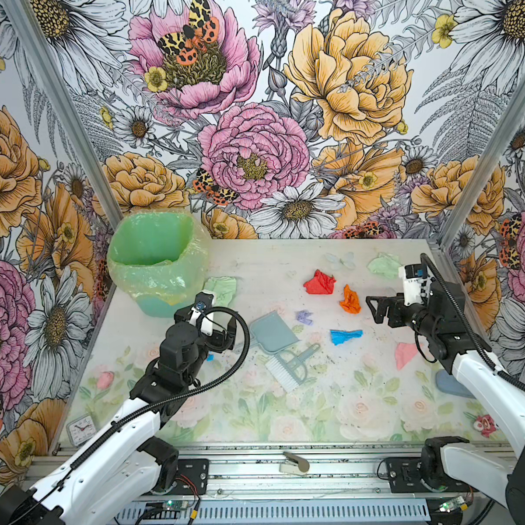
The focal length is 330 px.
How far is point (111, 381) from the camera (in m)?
0.89
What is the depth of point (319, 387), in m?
0.89
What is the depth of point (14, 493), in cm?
41.4
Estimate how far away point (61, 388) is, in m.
0.88
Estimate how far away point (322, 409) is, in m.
0.85
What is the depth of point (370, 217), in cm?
120.5
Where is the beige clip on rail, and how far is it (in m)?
(296, 464), 0.754 m
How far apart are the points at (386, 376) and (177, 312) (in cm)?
58.6
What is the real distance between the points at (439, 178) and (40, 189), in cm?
114.2
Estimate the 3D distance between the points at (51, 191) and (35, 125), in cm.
15.1
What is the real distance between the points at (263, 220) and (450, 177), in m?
0.63
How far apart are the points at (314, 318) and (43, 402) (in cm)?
73.8
